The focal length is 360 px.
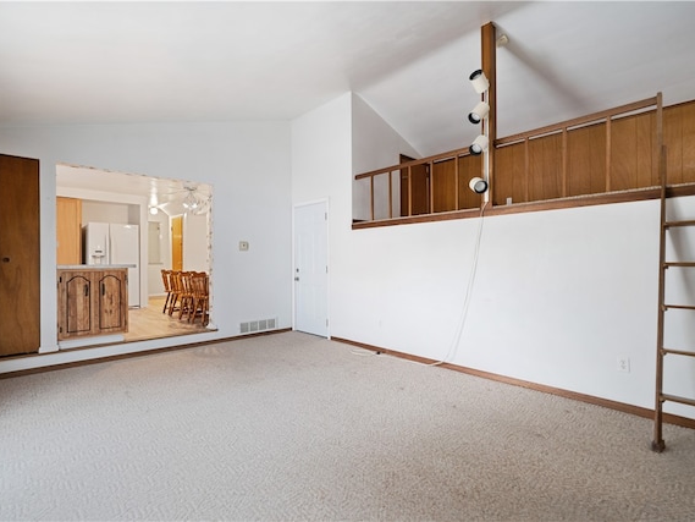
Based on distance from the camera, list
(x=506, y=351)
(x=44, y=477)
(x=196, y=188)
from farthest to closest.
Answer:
(x=196, y=188), (x=506, y=351), (x=44, y=477)

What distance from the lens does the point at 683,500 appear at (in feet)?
6.03

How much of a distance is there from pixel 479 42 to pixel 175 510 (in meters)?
5.02

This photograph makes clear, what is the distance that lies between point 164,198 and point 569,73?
8.49m

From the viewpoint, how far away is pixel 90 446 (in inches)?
92.1

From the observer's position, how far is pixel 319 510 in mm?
1739

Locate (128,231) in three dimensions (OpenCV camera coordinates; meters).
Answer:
(-5.18, -0.70, 8.50)

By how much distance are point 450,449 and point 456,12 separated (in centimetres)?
388

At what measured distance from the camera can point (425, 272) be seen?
4355mm

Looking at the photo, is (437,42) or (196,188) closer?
(437,42)

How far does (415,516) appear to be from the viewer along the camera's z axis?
170 centimetres

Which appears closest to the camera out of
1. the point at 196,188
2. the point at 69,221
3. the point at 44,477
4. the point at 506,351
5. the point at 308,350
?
the point at 44,477

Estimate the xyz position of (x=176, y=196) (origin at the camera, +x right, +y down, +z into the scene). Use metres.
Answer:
(-4.00, -1.51, 8.39)

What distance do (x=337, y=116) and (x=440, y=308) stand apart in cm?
318

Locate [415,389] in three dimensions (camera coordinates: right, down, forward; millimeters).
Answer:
(651, 1219, 3442)

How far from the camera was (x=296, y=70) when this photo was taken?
4040mm

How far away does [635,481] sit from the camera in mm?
1995

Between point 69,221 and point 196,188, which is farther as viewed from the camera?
point 69,221

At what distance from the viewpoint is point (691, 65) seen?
164 inches

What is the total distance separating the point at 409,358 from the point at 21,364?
434 centimetres

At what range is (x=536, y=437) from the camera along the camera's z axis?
2498mm

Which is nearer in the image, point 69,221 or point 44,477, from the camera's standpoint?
point 44,477

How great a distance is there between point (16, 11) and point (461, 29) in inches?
151
